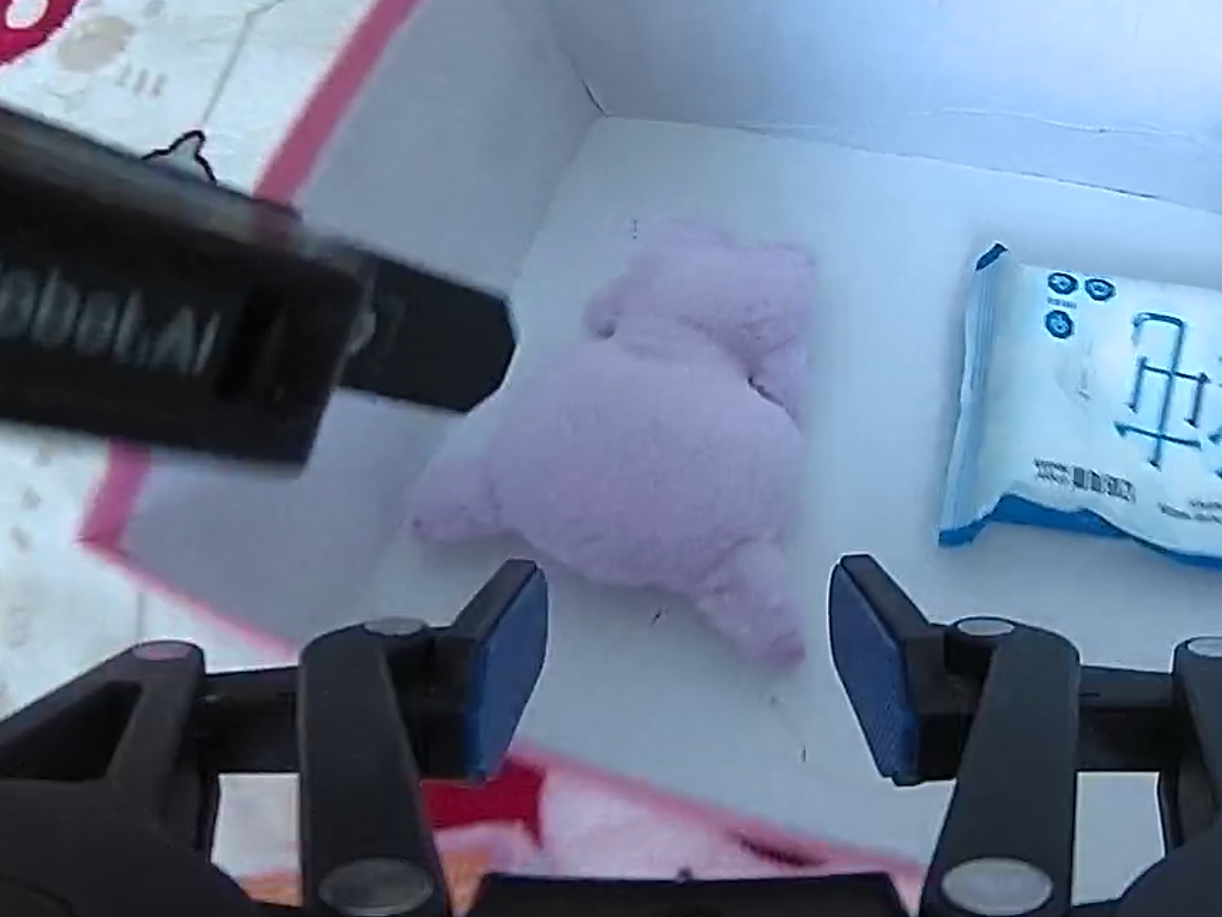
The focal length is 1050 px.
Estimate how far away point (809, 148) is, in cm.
32.3
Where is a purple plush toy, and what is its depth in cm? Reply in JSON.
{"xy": [641, 459], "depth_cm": 24.6}
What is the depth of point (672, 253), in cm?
27.2
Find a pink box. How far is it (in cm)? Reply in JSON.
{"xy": [892, 71], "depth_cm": 28.4}
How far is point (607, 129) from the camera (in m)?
0.345
